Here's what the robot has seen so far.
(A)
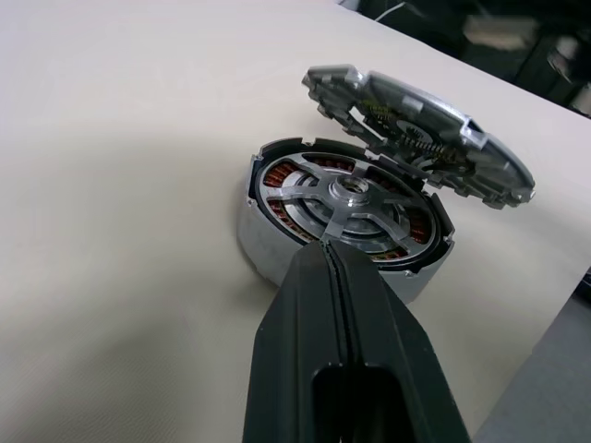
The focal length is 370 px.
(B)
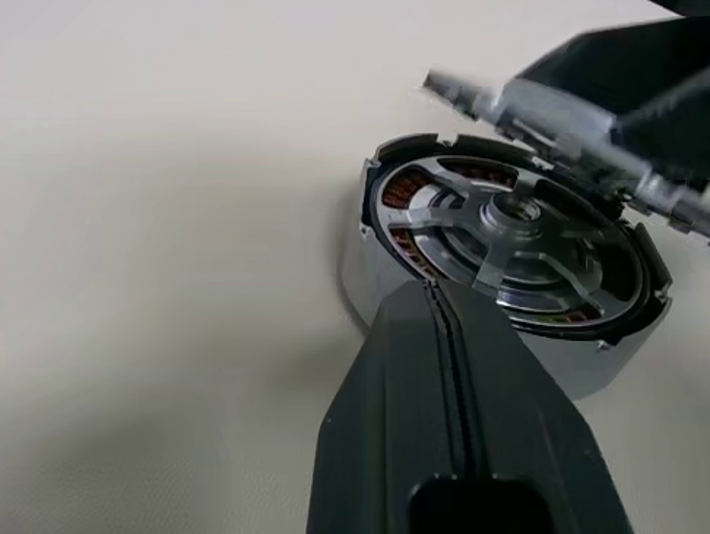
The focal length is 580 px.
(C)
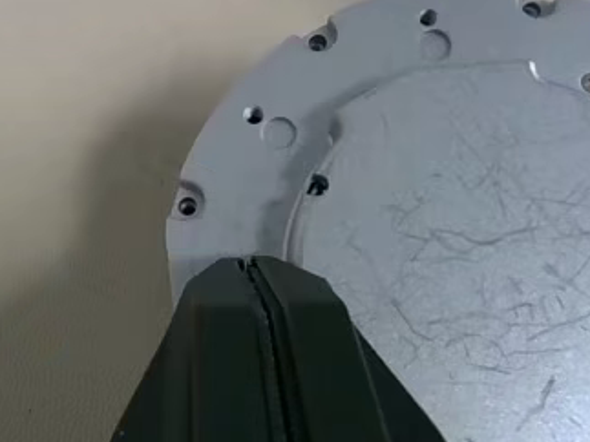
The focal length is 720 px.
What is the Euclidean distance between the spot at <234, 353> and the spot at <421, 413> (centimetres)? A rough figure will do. roughly 2cm
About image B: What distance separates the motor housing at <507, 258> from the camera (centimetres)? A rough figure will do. roughly 15cm
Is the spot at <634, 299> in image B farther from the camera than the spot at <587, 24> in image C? yes
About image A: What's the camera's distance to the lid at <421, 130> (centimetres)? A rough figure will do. roughly 13cm
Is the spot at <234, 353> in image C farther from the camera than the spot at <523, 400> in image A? no
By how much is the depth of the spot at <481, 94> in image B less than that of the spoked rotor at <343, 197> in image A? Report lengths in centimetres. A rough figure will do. 3cm
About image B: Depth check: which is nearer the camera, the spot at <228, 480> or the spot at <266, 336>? the spot at <228, 480>
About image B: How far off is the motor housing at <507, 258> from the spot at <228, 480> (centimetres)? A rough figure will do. roughly 8cm
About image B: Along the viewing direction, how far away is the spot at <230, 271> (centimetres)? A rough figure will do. roughly 16cm
